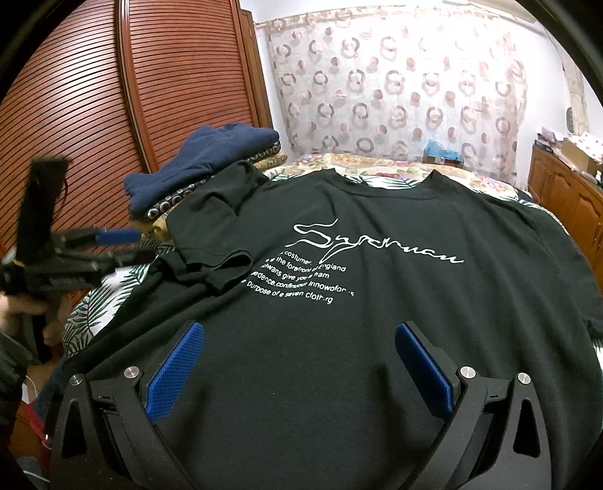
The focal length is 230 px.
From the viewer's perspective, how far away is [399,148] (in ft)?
5.49

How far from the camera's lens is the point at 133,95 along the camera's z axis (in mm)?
529

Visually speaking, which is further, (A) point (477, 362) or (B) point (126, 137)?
(B) point (126, 137)

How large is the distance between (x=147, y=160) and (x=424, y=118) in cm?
183.1

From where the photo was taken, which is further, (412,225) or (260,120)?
(260,120)

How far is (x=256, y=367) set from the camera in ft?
0.52

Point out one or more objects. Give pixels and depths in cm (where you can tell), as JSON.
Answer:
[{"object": "wooden cabinet", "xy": [565, 199]}, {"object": "black T-shirt", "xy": [377, 320], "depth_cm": 18.2}]

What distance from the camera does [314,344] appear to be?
17.3 centimetres

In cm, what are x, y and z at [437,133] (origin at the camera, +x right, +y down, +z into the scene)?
(104.7, -96.1, 142.7)

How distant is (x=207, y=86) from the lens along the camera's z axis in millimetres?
821

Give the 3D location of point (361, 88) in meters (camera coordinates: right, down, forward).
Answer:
(0.465, -1.350, 1.489)

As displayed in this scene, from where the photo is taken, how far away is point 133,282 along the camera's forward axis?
0.28 m

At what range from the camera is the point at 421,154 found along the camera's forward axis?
160.3cm

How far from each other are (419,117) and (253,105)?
124.0 cm

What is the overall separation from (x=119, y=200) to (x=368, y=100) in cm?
182.4

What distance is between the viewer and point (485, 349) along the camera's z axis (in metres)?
0.13

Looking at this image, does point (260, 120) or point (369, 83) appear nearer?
point (260, 120)

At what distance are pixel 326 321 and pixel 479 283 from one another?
0.16 metres
